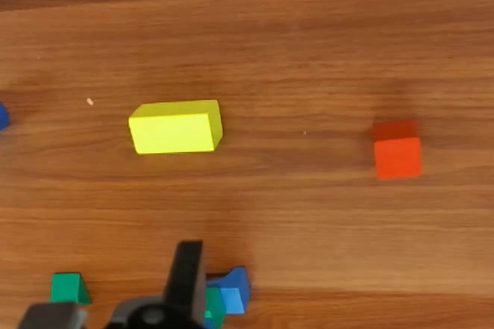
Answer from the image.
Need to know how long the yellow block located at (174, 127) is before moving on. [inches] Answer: 2.6in.
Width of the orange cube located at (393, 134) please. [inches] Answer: 1.2in.
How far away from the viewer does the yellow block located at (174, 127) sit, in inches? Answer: 15.2in.
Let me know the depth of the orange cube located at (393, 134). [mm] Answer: 376mm.
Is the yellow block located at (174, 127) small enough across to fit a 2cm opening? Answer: No.
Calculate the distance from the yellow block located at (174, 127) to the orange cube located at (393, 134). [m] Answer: 0.152m.
